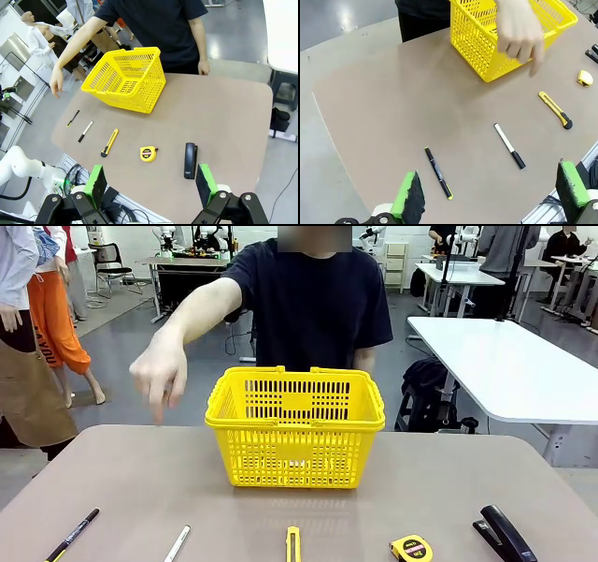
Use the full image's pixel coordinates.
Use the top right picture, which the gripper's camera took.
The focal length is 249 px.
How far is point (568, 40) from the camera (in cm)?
96.5
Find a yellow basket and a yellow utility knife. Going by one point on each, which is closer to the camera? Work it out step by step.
Yellow basket: at (475, 40), depth ≈ 63.2 cm
Yellow utility knife: at (556, 111), depth ≈ 72.6 cm
Compare the depths: 63.2 < 72.6
Answer: yellow basket
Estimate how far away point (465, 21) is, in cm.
62.4
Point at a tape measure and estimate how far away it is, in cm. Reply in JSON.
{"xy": [585, 77], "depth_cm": 82.9}
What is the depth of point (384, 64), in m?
0.669
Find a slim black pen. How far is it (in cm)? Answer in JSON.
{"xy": [438, 173], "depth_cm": 54.0}
